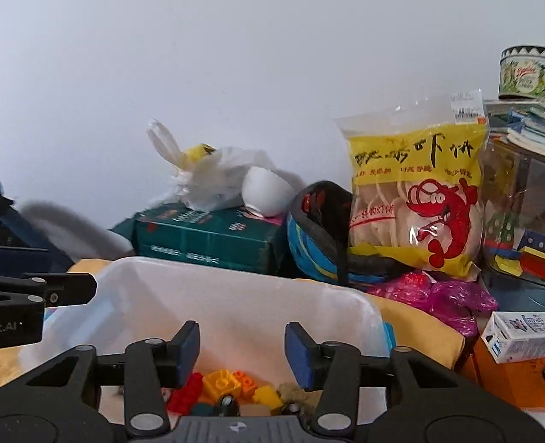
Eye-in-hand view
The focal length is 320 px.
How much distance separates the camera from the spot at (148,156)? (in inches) 28.2in.
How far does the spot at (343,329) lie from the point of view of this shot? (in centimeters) 28.9cm.
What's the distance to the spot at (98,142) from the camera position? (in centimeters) 73.5cm.
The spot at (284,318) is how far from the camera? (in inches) 12.0in.
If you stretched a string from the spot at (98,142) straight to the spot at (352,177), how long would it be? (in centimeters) 63.6cm.
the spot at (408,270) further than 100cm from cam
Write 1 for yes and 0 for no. 0
